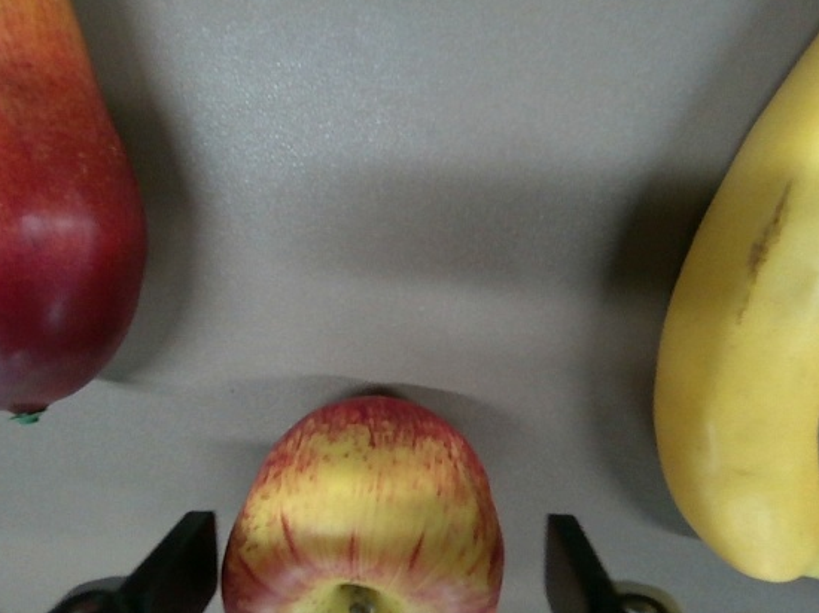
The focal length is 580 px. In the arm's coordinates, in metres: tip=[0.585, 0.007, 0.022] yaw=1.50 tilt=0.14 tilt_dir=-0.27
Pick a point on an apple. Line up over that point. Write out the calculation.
Apple: at (362, 545)
Spot straight below the gripper: (381, 547)
Error right in the image ~ 0.000 m
Error up in the image ~ 0.024 m
Image right, in the arm's axes = (cos(yaw), sin(yaw)) = (cos(1.50), sin(1.50)) = (0.071, 0.997)
Image up, in the arm's axes = (-sin(yaw), cos(yaw)) = (-0.997, 0.071)
Move = error right * image right + error up * image up = 0.000 * (0.071, 0.997) + 0.024 * (-0.997, 0.071) = (-0.024, 0.002) m
New position = tip + move = (0.585, 0.007) + (-0.024, 0.002) = (0.561, 0.009) m
Distance to move = sqrt((-0.024)**2 + 0.002**2) = 0.024 m
Already lined up (within 0.02 m)? 0.024 >= 0.02, so no
